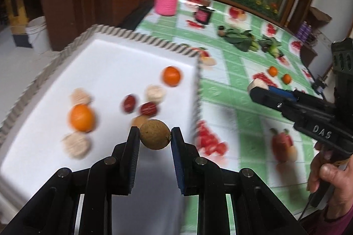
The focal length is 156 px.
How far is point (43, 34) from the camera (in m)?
1.28
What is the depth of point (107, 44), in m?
0.30
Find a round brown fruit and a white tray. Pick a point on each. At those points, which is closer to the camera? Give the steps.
Round brown fruit: pixel (155, 134), depth ≈ 11.1 cm
White tray: pixel (111, 56), depth ≈ 27.8 cm
Comparison: 11.1 < 27.8
Answer: round brown fruit
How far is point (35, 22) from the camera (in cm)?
124.5
